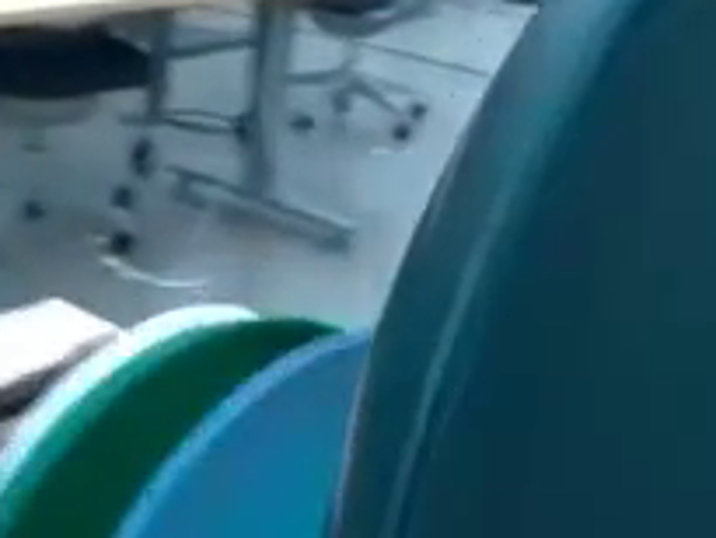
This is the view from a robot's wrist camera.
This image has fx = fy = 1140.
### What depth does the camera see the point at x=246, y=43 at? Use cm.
about 365.8 cm

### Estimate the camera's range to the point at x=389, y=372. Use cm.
about 8.7 cm

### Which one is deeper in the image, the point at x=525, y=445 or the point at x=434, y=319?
the point at x=525, y=445

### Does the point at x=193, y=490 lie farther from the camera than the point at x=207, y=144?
nope

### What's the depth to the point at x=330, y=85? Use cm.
about 436.7 cm

